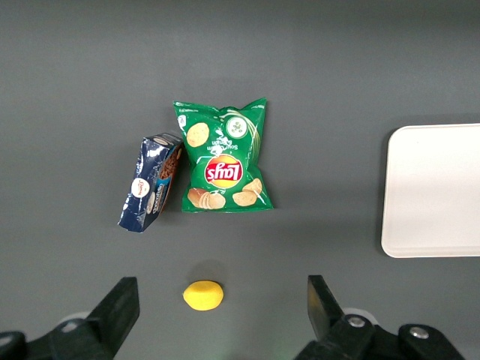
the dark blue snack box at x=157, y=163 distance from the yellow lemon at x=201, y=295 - 29 cm
